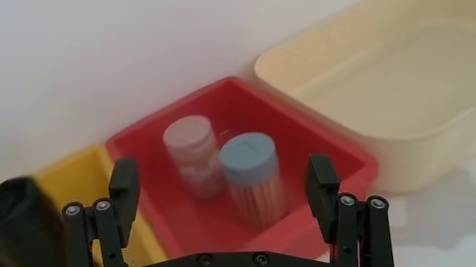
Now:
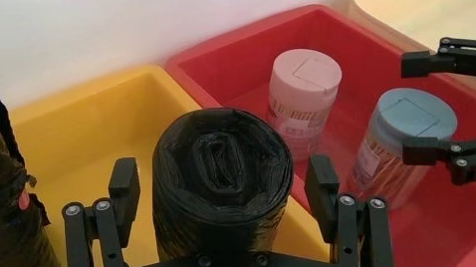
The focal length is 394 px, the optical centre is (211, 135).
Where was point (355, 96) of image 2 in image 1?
hidden
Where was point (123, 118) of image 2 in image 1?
[85, 183]
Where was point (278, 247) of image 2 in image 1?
[151, 256]
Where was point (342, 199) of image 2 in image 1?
on the gripper
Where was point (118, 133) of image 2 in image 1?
[84, 193]
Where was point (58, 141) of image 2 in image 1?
hidden
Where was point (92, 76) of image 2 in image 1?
[55, 159]
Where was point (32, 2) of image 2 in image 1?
[3, 125]
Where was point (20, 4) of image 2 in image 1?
out of view
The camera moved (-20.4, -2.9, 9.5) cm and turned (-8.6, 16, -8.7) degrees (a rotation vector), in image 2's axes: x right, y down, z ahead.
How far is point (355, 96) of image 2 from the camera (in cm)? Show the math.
In image 1: hidden, so can't triangulate
Estimated depth ≈ 38.0 cm
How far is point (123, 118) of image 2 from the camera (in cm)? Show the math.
In image 1: (85, 183)
Lens distortion: small
With the camera's turn undone = (85, 183) rotated by (8.6, -16, 8.7) degrees = (-53, 95)
Parallax in x = -53 - 123 = -176 px
Pixels from centre = -53 - 211 = -264 px
Depth = (focal length * move right - pixels from centre * move ahead) / parallax = (394 * (-20.4) - (-264) * 9.5) / (-176) = (-8037.6 - (-2508)) / (-176) = -5529.6 / (-176) = 31.4 cm
